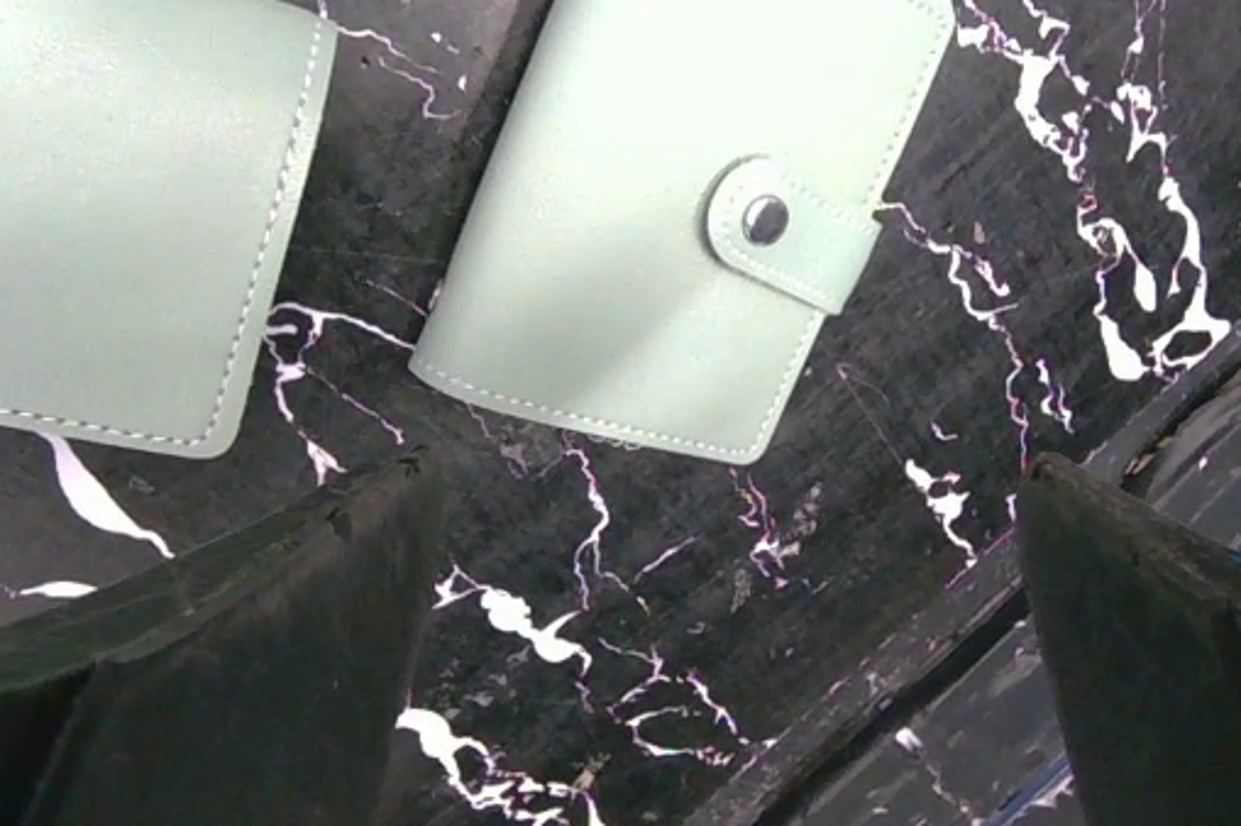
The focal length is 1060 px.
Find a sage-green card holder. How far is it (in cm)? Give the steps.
Position in the image: (673, 221)
Endpoints: (514, 105), (870, 247)
Apparent span = sqrt((870 - 514)^2 + (247 - 105)^2) = 383 px
Actual span ≈ 7.7 cm
Depth = focal length * actual span / apparent span = 1060 * 7.7 / 383 = 21.3 cm
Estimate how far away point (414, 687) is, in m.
0.23
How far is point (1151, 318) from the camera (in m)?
0.29
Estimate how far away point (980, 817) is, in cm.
33.9
